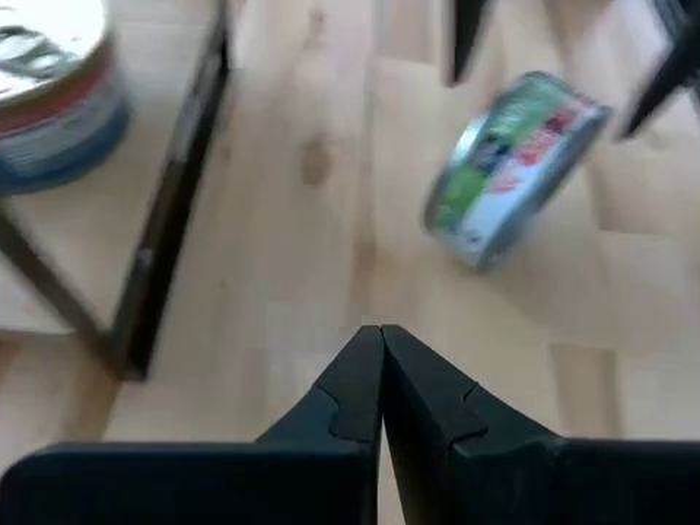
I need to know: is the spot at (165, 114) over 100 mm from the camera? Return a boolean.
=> true
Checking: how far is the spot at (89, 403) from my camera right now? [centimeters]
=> 17.9 cm
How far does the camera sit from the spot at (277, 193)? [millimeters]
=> 242 mm
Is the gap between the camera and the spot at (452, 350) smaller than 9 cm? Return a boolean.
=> false
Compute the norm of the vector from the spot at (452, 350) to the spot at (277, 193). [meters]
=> 0.116 m
